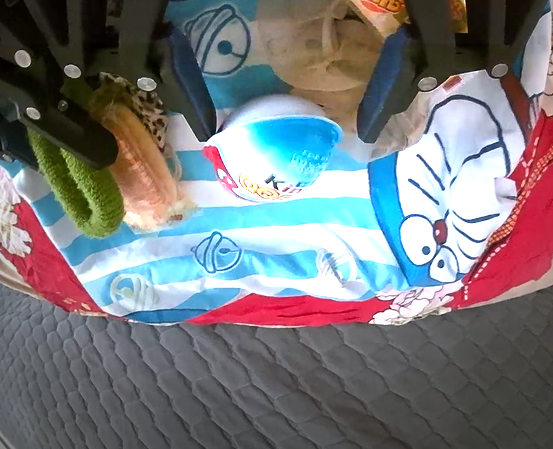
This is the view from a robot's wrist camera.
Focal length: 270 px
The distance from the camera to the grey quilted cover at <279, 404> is 11.5 in.
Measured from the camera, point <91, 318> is 14.9 in away.
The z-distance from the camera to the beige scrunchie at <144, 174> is 4.3 in.
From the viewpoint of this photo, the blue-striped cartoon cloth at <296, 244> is 6.7 in away.
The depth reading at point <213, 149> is 4.2 in.
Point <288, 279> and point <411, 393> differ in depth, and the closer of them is point <288, 279>.
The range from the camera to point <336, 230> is 6.6 in.
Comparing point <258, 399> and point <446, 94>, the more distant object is point <258, 399>.
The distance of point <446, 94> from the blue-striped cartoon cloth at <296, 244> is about 5.0 in.
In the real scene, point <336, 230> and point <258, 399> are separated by 10.6 in, point to point.
